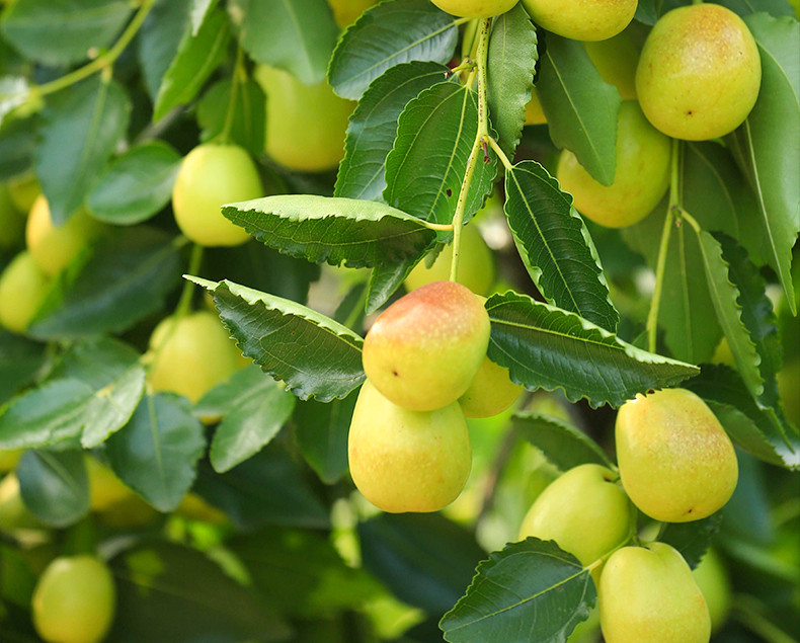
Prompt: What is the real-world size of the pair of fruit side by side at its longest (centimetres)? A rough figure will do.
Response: 5 cm end to end.

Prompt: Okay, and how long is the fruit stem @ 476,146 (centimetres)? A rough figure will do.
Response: Around 7 cm long.

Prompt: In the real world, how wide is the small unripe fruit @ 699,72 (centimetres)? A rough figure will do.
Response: I'd say 3 cm.

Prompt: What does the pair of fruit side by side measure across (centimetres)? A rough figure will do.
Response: About 3 cm.

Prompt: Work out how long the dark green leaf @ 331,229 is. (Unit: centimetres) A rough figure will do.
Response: Probably 5 cm.

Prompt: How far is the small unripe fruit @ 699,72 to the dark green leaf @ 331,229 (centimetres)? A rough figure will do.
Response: Around 11 cm, point to point.

